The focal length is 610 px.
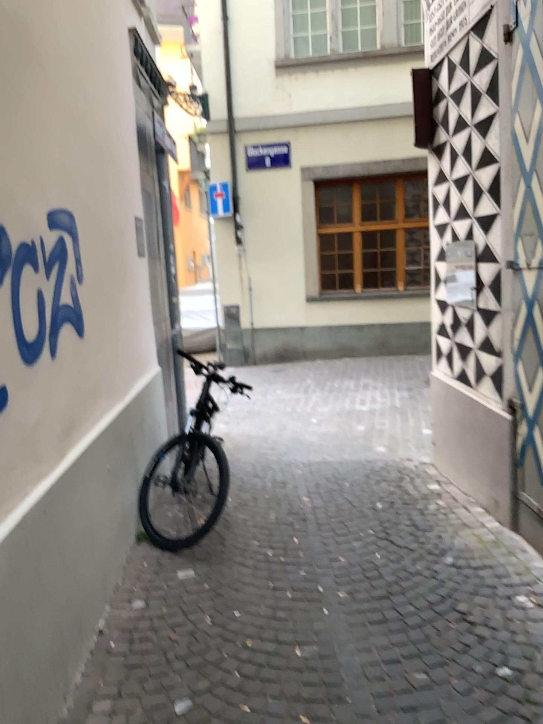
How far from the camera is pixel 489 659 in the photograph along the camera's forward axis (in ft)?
7.73

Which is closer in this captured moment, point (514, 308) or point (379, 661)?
point (379, 661)

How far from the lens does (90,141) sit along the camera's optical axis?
3176mm

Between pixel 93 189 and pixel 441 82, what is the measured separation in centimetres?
236

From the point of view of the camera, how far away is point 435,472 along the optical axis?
14.8 feet

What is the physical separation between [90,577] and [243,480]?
6.79ft

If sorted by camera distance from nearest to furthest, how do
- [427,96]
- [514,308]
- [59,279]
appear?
1. [59,279]
2. [514,308]
3. [427,96]

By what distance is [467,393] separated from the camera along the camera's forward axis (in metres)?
3.95

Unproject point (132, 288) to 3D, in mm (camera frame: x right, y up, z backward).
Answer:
(-931, 476, -4074)

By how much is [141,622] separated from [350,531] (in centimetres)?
143

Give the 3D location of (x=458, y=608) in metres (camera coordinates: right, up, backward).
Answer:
(0.83, -1.11, -2.72)

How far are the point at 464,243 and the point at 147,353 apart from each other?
2317 millimetres

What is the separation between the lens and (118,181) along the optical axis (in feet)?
12.2

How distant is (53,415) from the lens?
2307 millimetres

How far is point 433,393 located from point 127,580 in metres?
2.52

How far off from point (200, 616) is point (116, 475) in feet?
2.79

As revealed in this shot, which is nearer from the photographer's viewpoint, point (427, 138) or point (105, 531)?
point (105, 531)

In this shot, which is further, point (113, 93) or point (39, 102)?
point (113, 93)

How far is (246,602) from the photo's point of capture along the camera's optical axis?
2.86 meters

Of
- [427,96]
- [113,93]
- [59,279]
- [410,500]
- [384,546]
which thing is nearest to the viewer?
[59,279]

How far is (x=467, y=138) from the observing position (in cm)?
363

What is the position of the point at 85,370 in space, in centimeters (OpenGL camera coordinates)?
(-85, -5, -277)

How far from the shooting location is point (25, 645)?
72.2 inches
